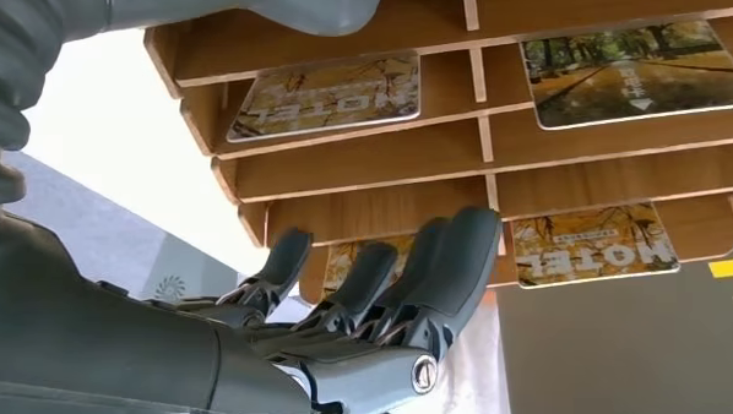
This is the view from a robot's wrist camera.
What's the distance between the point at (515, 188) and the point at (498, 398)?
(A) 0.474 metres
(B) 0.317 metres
A
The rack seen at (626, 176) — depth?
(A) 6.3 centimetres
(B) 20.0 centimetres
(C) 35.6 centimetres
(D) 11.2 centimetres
B
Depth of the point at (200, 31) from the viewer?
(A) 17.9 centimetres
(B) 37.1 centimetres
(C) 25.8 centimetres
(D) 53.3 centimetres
A
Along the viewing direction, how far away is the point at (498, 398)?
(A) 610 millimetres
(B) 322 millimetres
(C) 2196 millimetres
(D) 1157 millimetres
A
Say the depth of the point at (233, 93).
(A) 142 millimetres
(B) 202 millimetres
B
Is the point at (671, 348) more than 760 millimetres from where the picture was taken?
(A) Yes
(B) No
B
